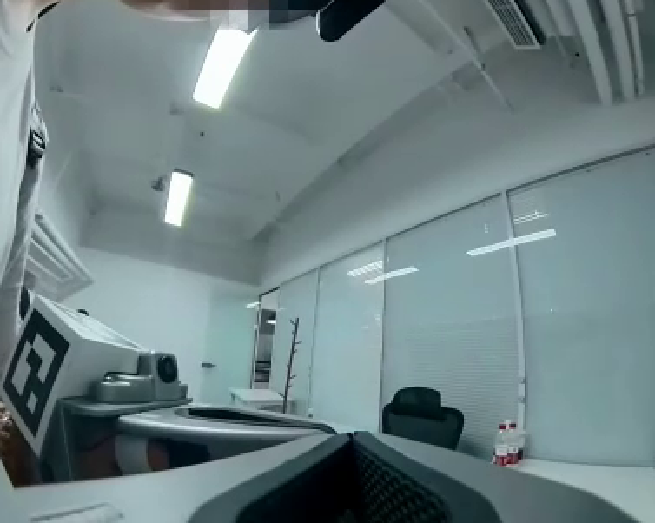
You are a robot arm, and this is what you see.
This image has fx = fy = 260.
Give the 3D distance separating the surface at (586, 249) and the surface at (259, 212).
Options: 218cm | 352cm | 135cm
=> 352cm
What is the distance between the camera and the surface at (270, 322)?
Options: 175cm | 265cm | 608cm | 401cm
=> 401cm
Given the surface at (568, 226) and the surface at (454, 179), return the one farther from the camera.
Options: the surface at (568, 226) | the surface at (454, 179)
=> the surface at (454, 179)
What is the distance between the surface at (454, 179) and the surface at (218, 297), measured point to point?
Options: 751cm | 1561cm | 361cm
=> 361cm
Tell me how far it is between the surface at (568, 226) and the surface at (341, 119).
Options: 360cm | 190cm | 682cm
=> 190cm
farther from camera: the surface at (218, 297) than the surface at (586, 249)?
Options: No | Yes
=> Yes
How far away from the viewer does the surface at (341, 119) sit?
Options: 381cm | 220cm | 658cm
=> 220cm
What's the camera depth reading for the surface at (259, 212)?
Options: 110cm | 200cm | 365cm
=> 365cm
